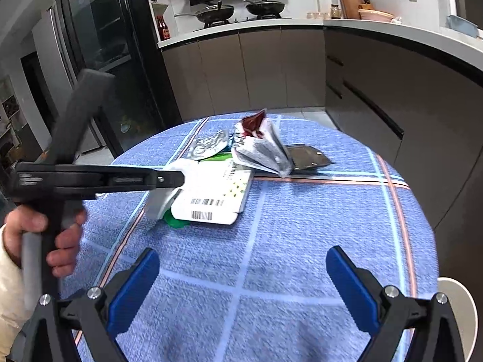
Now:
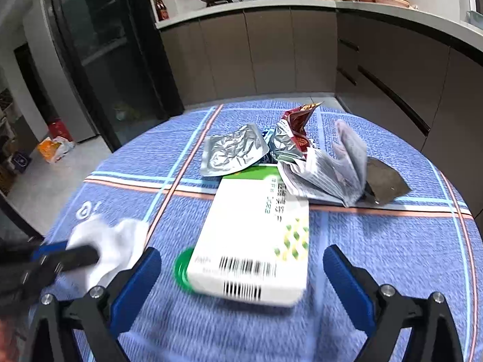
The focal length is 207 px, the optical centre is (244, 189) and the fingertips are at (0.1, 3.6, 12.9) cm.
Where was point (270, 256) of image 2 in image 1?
[220, 197]
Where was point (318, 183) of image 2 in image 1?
[254, 157]
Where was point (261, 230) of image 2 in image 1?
[217, 185]
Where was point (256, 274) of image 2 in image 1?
[210, 206]
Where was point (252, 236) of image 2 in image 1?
[211, 188]
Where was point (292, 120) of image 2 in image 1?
[246, 122]
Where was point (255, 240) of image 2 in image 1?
[213, 190]
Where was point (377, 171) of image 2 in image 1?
[301, 150]
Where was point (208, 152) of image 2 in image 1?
[193, 147]
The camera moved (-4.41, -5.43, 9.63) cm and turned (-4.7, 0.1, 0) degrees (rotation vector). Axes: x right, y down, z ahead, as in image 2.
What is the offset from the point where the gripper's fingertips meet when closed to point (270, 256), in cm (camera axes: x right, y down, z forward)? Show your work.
Same point in image 1: (220, 197)
Lens distortion: small
Corrected for the turn = (220, 197) rotated by (4.7, -0.1, 0) degrees = (220, 180)
Parallax in y = 180 - 256 = -76 px
Pixels from centre = 180 - 189 = -9 px
Depth = (focal length × move down - pixels from centre × move ahead) / parallax = (207 × (-5.43) - (-9) × 9.63) / (-76) = (-1124.01 - (-86.67)) / (-76) = -1037.34 / (-76) = 13.6 cm
Right of the camera ≈ 1.8 cm
Down from the camera ≈ 4.6 cm
Offset = (right, down, depth) - fingertips = (1.8, 4.6, 13.6) - (0.1, 3.6, 12.9) = (1.7, 1.0, 0.7) cm
Between the fingers? maybe
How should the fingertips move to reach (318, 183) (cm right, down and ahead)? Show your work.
Same point in image 1: (254, 157)
Lens distortion: small
Corrected for the turn = (254, 157) rotated by (4.7, -0.1, 0) degrees = (254, 139)
Parallax in x = 254 - 318 = -64 px
Pixels from centre = 254 - 244 = 10 px
Depth = (focal length × move right - pixels from centre × move ahead) / parallax = (207 × (-4.41) - 10 × 9.63) / (-64) = (-912.87 - 96.3) / (-64) = -1009.17 / (-64) = 15.8 cm
Right of the camera ≈ 5.9 cm
Down from the camera ≈ -0.5 cm
Offset = (right, down, depth) - fingertips = (5.9, -0.5, 15.8) - (0.1, 3.6, 12.9) = (5.8, -4.1, 2.9) cm
Between the fingers? no
